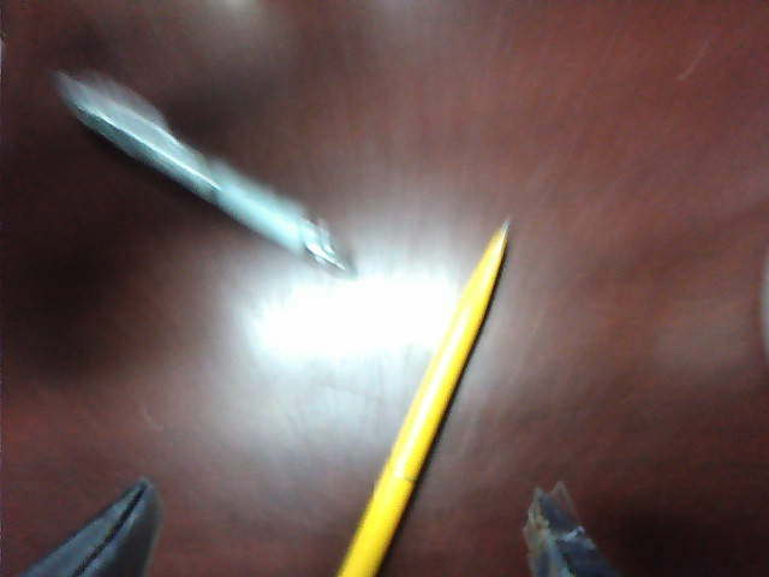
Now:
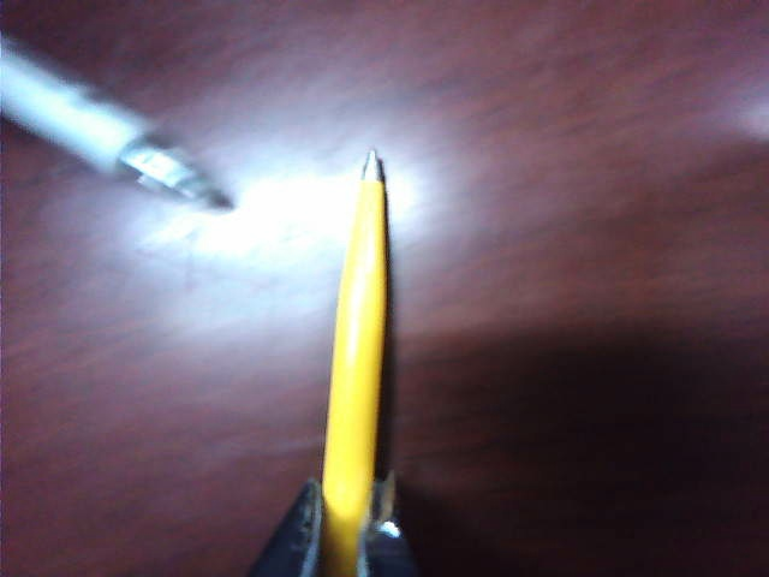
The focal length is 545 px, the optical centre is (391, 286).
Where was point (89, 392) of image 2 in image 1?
[255, 384]
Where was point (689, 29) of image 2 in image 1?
[613, 175]
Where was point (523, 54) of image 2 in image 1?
[517, 190]
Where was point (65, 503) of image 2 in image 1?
[233, 455]
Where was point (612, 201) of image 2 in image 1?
[572, 270]
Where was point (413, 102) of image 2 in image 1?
[455, 216]
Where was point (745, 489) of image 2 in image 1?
[668, 449]
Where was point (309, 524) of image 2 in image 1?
on the gripper
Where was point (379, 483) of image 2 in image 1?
on the gripper
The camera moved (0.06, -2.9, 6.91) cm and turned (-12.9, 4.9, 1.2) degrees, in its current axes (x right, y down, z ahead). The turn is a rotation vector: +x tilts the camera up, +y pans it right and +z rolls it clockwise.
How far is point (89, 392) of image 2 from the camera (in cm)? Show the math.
Same point in image 1: (255, 384)
Lens distortion: small
With the camera's turn undone = (255, 384) rotated by (12.9, -4.9, -1.2) degrees = (208, 264)
Shift in y = 264 - 392 = -128 px
Pixels from centre = 264 - 286 = -22 px
Depth = (focal length · move down - pixels from centre · move ahead) / shift = (545 · (-2.9) - (-22) · 6.91) / (-128) = (-1580.5 - (-152.02)) / (-128) = -1428.48 / (-128) = 11.2 cm
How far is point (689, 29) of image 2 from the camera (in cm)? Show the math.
Same point in image 1: (613, 175)
Lens distortion: small
With the camera's turn undone = (613, 175) rotated by (12.9, -4.9, -1.2) degrees = (571, 40)
Shift in x = 571 - 689 = -118 px
Pixels from centre = 571 - 391 = 180 px
Depth = (focal length · move right - pixels from centre · move ahead) / shift = (545 · 0.06 - 180 · 6.91) / (-118) = (32.7 - 1243.8) / (-118) = -1211.1 / (-118) = 10.3 cm
